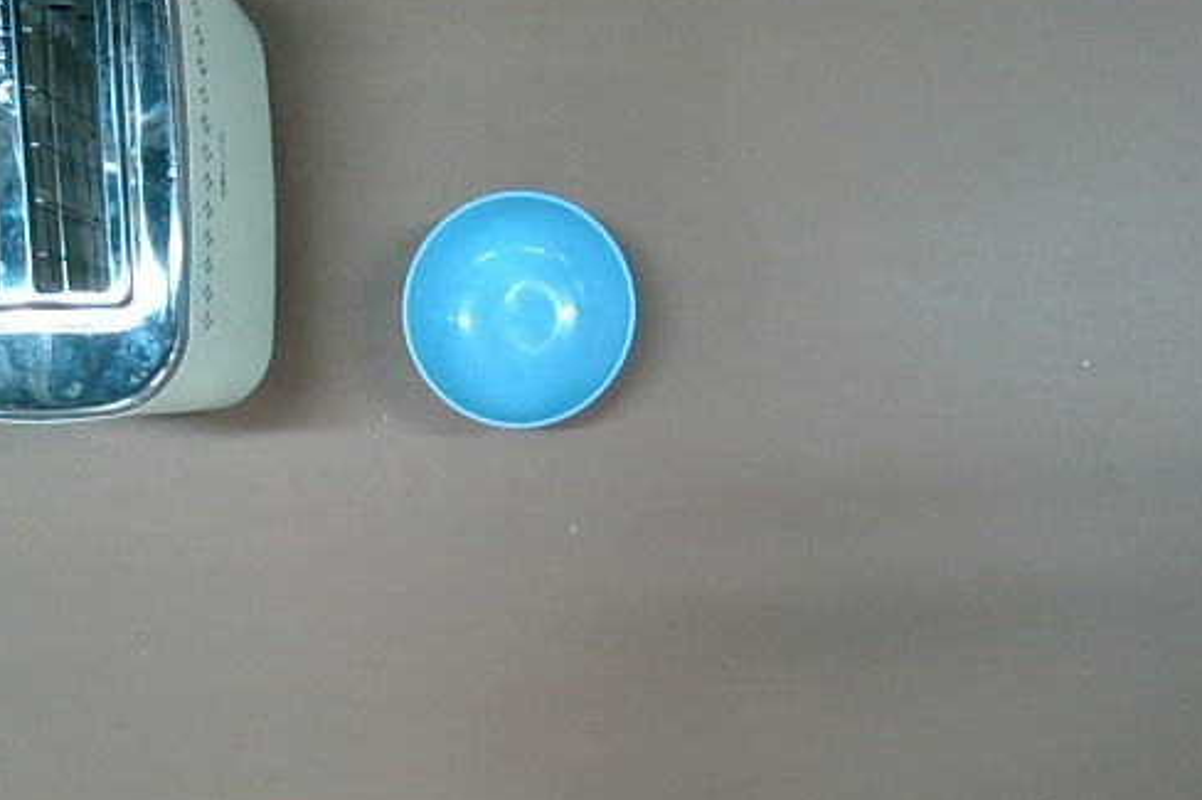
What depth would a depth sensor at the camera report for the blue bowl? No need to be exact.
Approx. 60 centimetres.
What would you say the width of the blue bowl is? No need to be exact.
Approx. 14 centimetres.
